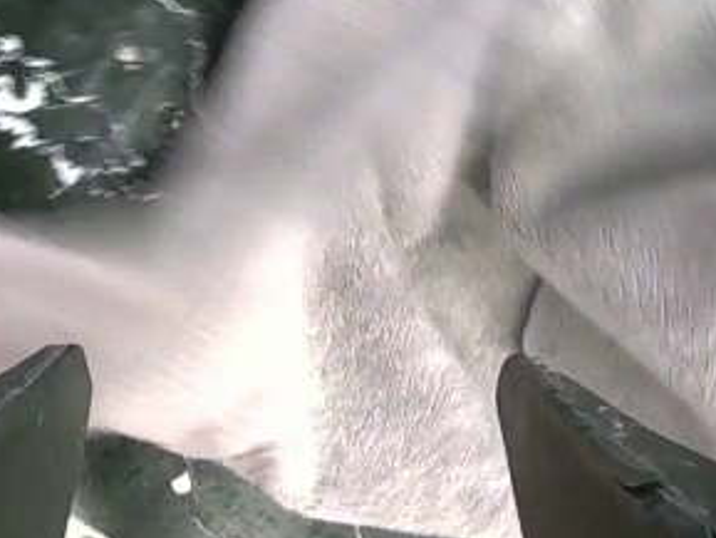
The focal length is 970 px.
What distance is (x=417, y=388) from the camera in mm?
270

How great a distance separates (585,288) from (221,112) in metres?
0.106

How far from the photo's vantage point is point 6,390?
0.121 meters

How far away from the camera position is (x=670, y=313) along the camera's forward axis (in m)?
0.241

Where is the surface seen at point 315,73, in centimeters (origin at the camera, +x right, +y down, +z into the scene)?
(-1.1, -5.1, 25.1)

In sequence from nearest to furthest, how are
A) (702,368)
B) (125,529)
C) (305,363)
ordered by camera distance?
(702,368), (305,363), (125,529)

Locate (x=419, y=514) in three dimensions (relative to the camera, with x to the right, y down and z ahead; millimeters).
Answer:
(18, 71, 280)

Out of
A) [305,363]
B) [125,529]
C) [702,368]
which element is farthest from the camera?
[125,529]

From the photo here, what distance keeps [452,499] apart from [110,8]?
17.0 cm

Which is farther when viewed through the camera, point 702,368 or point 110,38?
point 110,38

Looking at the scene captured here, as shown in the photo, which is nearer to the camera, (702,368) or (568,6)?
(702,368)

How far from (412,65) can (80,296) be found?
4.13 inches

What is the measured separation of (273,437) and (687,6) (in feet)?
0.541

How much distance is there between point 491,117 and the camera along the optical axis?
265 millimetres

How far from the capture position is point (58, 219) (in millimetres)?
267

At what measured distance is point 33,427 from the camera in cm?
12.1

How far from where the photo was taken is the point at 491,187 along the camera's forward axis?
269 mm

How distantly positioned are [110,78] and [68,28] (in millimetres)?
18

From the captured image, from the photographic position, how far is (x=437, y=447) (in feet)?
0.900

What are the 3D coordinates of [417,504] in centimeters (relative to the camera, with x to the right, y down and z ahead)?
(1.7, 6.7, 27.9)

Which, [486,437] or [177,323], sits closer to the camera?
[177,323]

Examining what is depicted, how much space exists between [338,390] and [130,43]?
11.3cm

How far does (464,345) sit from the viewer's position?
0.272m
